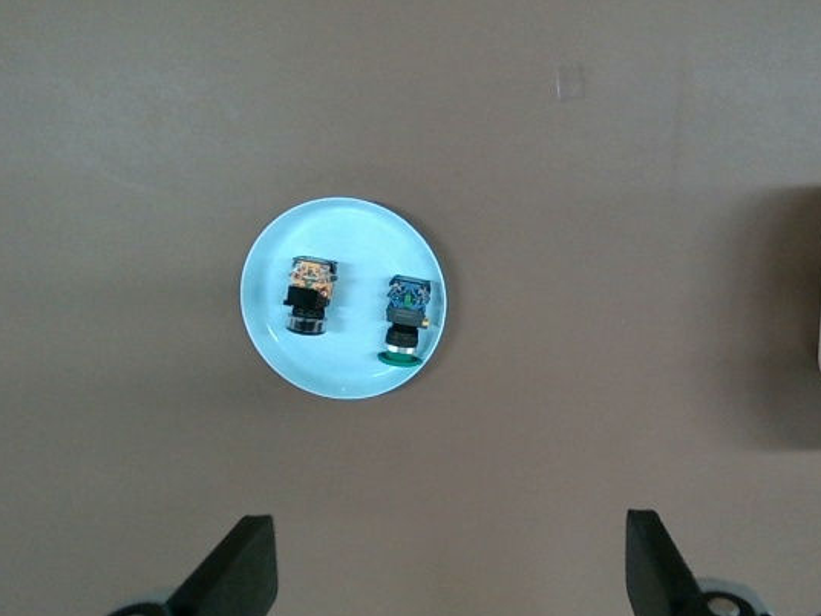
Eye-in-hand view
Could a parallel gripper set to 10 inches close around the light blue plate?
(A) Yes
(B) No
(A) Yes

